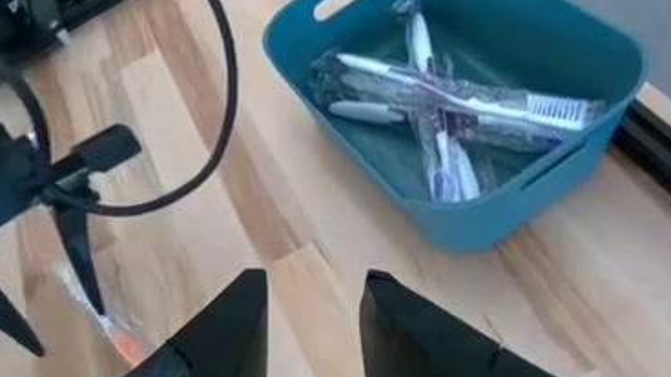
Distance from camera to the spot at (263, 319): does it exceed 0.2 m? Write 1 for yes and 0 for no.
0

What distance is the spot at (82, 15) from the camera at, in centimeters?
59.6 cm

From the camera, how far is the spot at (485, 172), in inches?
14.9 in

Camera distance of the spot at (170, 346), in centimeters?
7.1 cm

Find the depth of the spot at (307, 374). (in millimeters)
345 mm

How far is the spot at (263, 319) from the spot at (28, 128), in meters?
0.532 m

